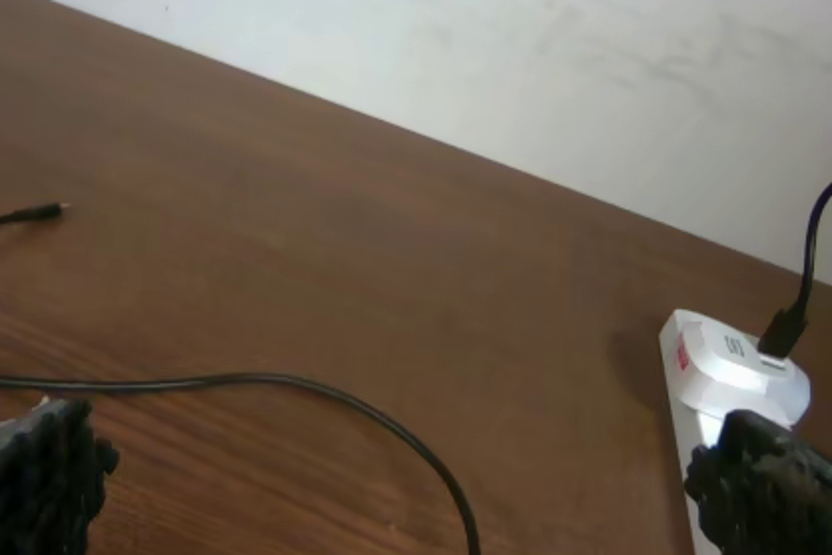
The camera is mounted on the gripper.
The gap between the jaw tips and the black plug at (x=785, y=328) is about 33.4cm.
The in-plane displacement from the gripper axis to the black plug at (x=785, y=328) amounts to 20.6cm right and 14.1cm down.
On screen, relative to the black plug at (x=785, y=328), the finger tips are lower.
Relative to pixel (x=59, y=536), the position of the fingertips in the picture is higher.
